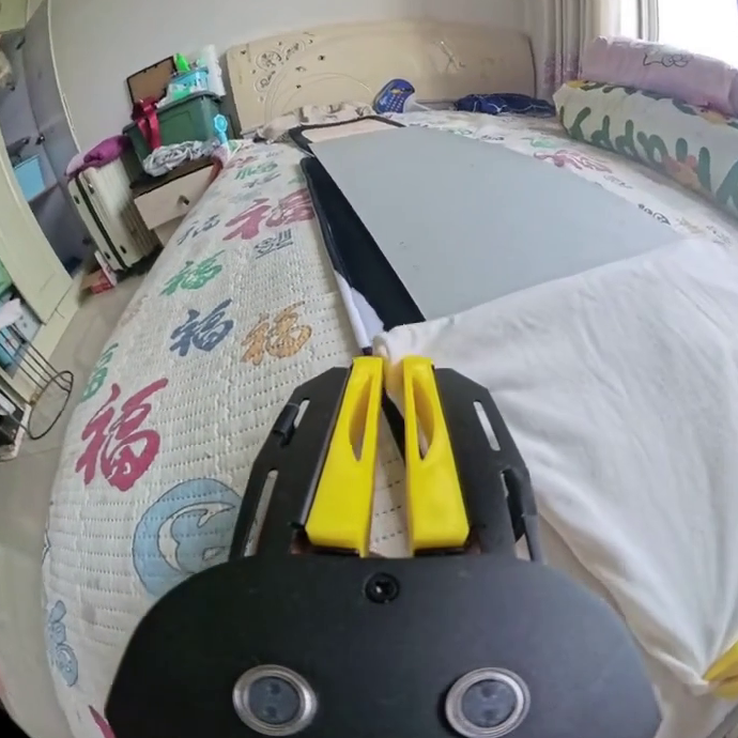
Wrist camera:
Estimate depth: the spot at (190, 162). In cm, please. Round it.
It's about 121 cm away.

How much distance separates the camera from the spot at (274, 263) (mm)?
Roughly 370 mm from the viewpoint.

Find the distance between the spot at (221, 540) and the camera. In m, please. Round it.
I'd estimate 0.17 m.

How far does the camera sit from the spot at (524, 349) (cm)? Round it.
It's about 19 cm away.

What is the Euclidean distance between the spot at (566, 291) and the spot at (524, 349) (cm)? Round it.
Roughly 8 cm.

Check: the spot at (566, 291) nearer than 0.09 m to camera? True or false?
false

